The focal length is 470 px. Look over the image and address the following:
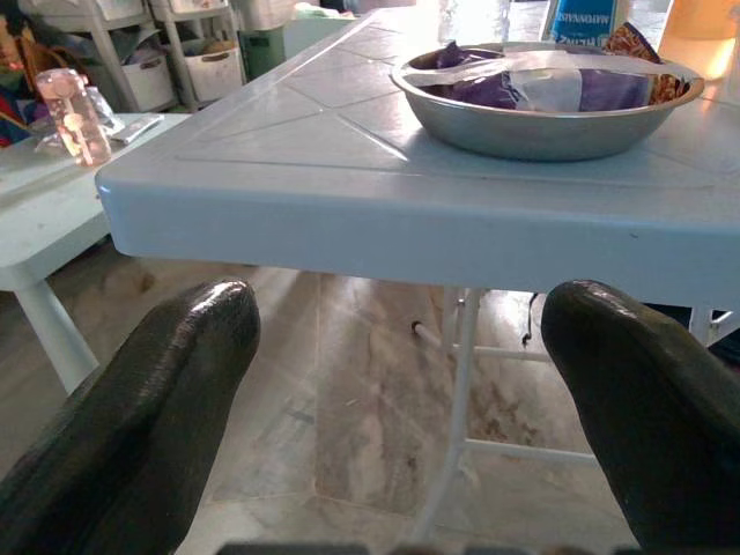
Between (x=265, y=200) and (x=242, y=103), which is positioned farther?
(x=242, y=103)

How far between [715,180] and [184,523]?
24.8 centimetres

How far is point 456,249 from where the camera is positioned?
0.693 feet

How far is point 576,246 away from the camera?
19.8 centimetres

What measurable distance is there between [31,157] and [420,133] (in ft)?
3.80

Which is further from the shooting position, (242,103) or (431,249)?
(242,103)

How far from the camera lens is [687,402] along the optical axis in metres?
0.06

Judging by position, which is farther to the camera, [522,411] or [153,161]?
[522,411]

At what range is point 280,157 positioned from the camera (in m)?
0.26

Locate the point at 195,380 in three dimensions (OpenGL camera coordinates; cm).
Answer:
(-2.6, -1.6, -7.0)

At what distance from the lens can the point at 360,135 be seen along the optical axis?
28.5 cm

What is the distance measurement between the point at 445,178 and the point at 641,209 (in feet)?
0.28

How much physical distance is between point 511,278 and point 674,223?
0.219 ft

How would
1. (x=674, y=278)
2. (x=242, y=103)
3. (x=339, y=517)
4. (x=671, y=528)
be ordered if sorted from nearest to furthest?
(x=671, y=528)
(x=674, y=278)
(x=242, y=103)
(x=339, y=517)

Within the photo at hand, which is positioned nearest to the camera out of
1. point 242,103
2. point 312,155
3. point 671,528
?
point 671,528

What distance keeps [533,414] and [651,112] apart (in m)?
0.88

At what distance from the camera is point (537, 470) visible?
894mm

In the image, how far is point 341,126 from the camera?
30.1 cm

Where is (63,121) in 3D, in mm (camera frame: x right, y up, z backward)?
(-650, 324, -982)

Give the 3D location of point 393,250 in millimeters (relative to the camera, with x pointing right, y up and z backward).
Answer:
(9, 12, -218)

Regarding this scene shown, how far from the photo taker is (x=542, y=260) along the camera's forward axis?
0.670ft

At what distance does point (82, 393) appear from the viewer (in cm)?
6.1

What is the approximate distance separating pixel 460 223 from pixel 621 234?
65mm
